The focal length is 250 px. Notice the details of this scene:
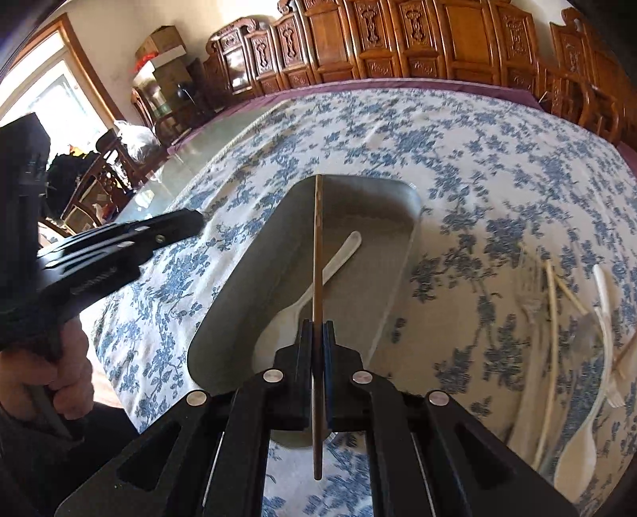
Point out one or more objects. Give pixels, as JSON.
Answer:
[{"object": "chopstick", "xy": [317, 239]}, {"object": "tray", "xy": [402, 247]}]

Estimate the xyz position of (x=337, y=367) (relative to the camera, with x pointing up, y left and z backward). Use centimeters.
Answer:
(-3.7, -0.7, -8.6)

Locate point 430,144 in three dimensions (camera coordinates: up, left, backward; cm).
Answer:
(17.7, -16.3, -29.2)

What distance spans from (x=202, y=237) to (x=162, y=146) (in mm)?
1571

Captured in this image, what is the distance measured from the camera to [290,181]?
32.9cm

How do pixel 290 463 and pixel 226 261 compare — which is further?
pixel 226 261

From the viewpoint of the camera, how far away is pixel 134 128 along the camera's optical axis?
1.24 metres

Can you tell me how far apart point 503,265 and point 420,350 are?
10.9 centimetres

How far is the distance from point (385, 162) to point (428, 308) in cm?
20.5

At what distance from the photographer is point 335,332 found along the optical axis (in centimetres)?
18.8

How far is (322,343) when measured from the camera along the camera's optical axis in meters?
0.11

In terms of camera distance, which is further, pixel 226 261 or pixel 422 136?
pixel 422 136

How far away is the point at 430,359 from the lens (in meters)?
0.15

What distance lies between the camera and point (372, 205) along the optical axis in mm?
220

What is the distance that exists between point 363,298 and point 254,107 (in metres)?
1.34

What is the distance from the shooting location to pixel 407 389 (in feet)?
0.48

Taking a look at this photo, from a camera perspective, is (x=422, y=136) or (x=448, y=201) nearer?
(x=448, y=201)

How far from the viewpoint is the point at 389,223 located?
0.22 metres
